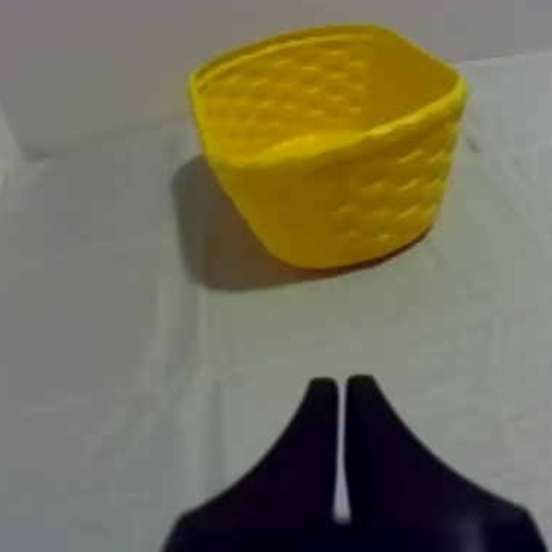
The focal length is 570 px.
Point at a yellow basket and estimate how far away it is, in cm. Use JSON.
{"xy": [333, 176], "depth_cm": 35.2}
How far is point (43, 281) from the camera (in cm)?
47.9
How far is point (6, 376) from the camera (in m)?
0.397
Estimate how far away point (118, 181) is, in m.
0.585
